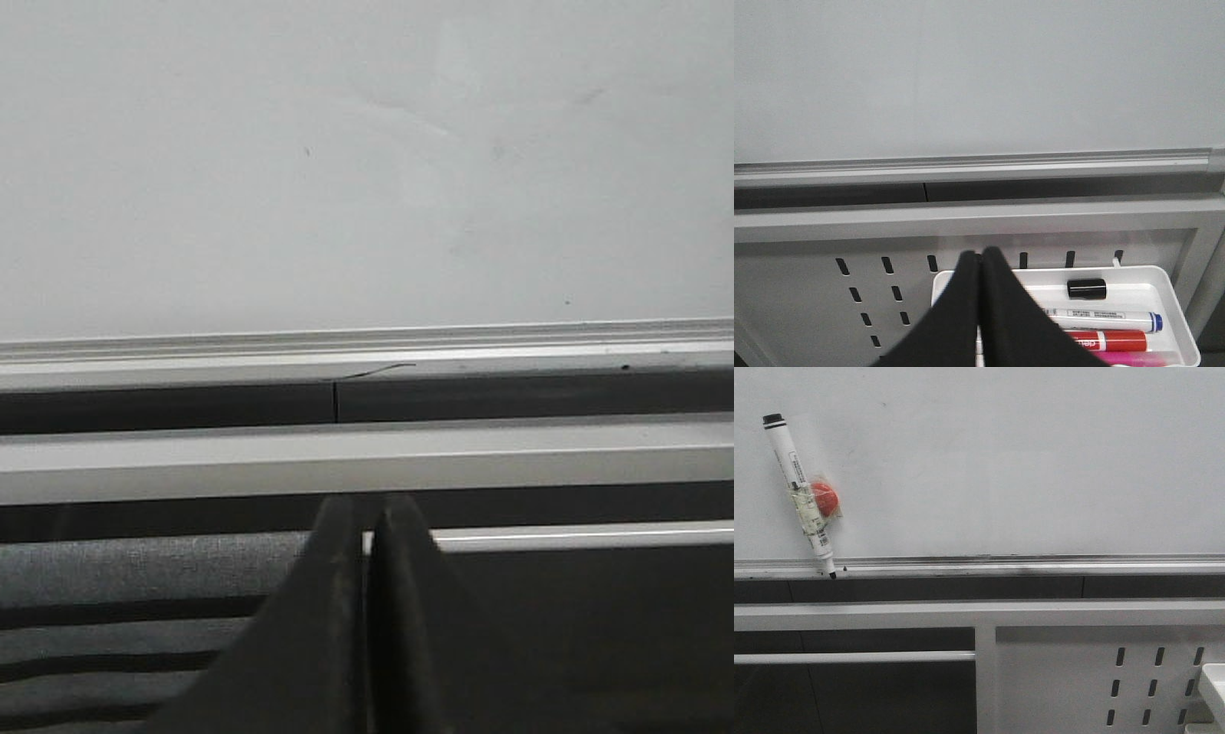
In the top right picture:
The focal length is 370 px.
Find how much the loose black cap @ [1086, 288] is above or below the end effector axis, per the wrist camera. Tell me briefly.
I'd say 13.6 cm down.
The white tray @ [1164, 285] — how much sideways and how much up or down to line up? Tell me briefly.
15.3 cm to the right and 12.5 cm down to line up with the white tray @ [1164, 285].
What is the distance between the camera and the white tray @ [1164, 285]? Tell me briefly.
31.5 cm, roughly.
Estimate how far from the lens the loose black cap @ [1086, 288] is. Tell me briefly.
About 32.8 cm.
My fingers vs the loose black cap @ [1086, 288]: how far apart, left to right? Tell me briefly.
Just about 9.2 cm to the right.
